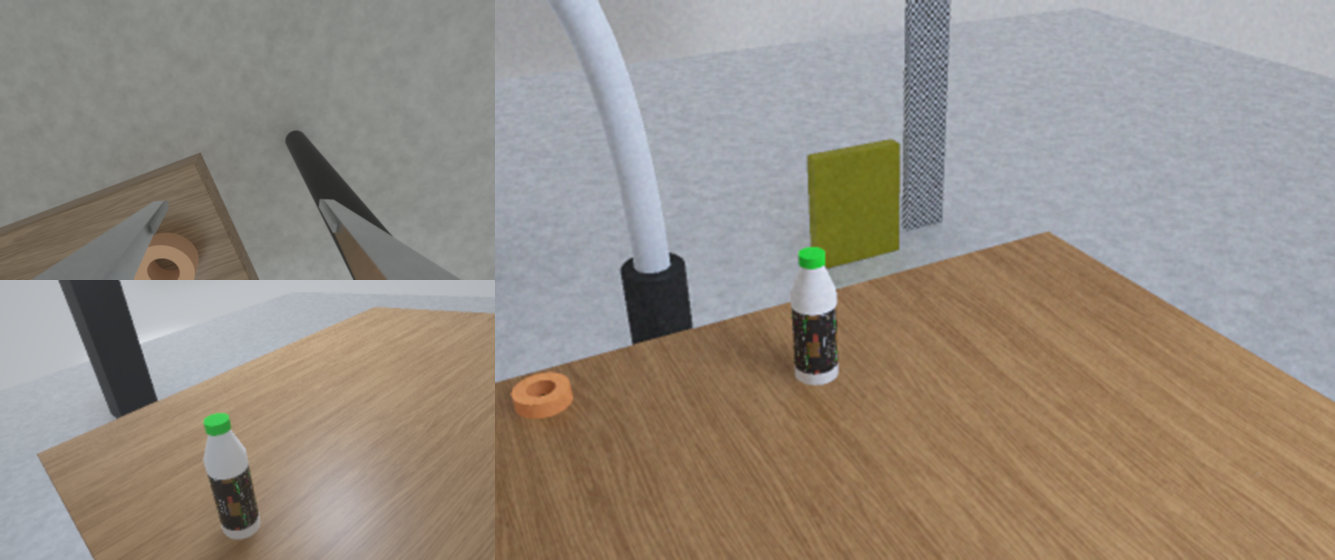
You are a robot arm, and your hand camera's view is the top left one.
How far from the camera would you say the spot at <452, 165> is (inches)?
Answer:
approx. 43.3 inches
in the picture how much farther away the spot at <455, 242> is than the spot at <3, 93>
Use inches.
Answer:
approx. 7.1 inches
Which one is more in the foreground, the spot at <32, 210> or the spot at <61, 247>?
Answer:
the spot at <61, 247>
Give me the depth of the spot at <341, 4>. Use inches.
Answer:
approx. 36.6 inches
